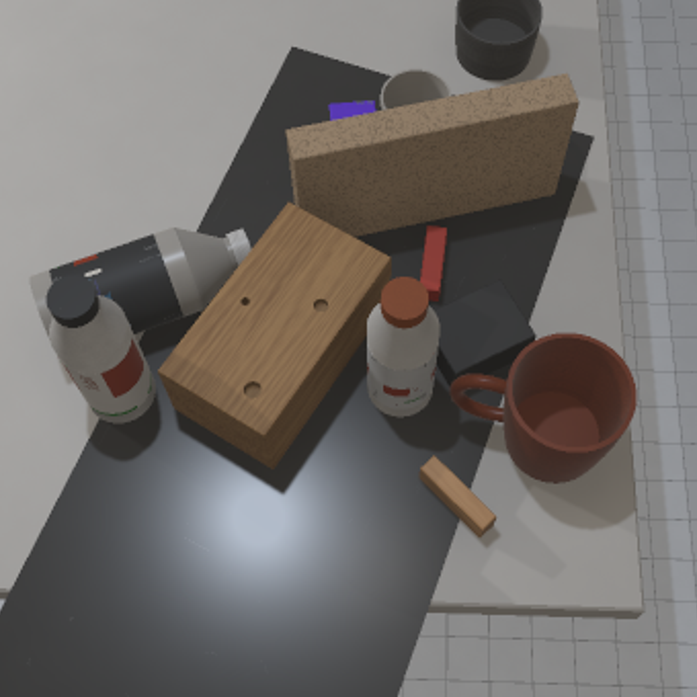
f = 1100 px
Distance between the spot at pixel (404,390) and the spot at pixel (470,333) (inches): 3
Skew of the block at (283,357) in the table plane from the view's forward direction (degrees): 35
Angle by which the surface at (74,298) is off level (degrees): 0
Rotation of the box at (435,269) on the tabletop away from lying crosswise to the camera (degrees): 82
